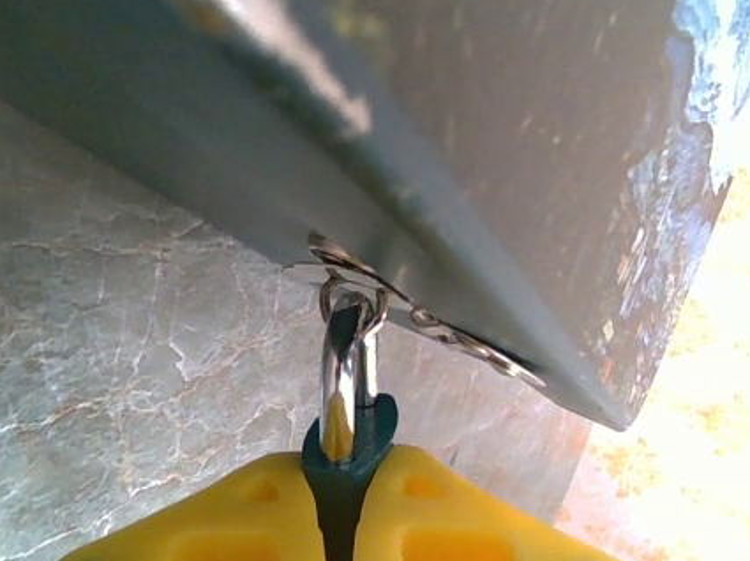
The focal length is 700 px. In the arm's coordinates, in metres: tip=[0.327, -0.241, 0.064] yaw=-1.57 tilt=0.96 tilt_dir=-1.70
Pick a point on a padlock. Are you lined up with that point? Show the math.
Padlock: at (346, 440)
Where the gripper would land if lowered vertically: (94, 349)
Offset right in the image ≈ -0.002 m
Offset up in the image ≈ 0.014 m (measured in the arm's xy plane; from this camera angle, the point appears below the landing spot)
Image right, in the arm's axes = (cos(yaw), sin(yaw)) = (cos(-1.57), sin(-1.57)) = (0.001, -1.000)
Image up, in the arm's axes = (-sin(yaw), cos(yaw)) = (1.000, 0.001)
Move = offset right × image right + offset up × image up = -0.002 × (0.001, -1.000) + 0.014 × (1.000, 0.001) = (0.014, 0.002) m
Target = tip + move = (0.327, -0.241) + (0.014, 0.002) = (0.341, -0.239) m
Distance to move = √(0.014² + 0.002²) = 0.014 m
Lined up (within 0.02 m)? 0.014 < 0.02, so yes
